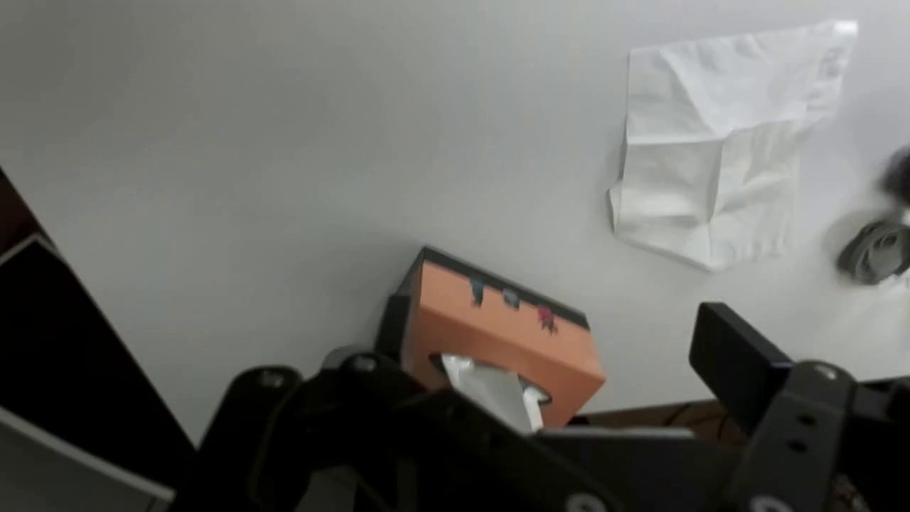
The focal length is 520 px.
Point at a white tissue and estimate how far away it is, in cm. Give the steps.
Location: (731, 94)
Opposite edges: (682, 259), (746, 35)
Size in pixels = sqrt((746 - 682)**2 + (259 - 35)**2) = 233 px
Real size ~ 25.1 cm
Distance = focal length * real size / size in pixels = 520 * 25.1 / 233 = 56.0 cm
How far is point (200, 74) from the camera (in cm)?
52.0
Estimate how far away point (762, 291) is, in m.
0.674
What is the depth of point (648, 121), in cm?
54.9
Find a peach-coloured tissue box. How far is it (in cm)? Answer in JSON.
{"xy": [478, 318], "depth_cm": 55.8}
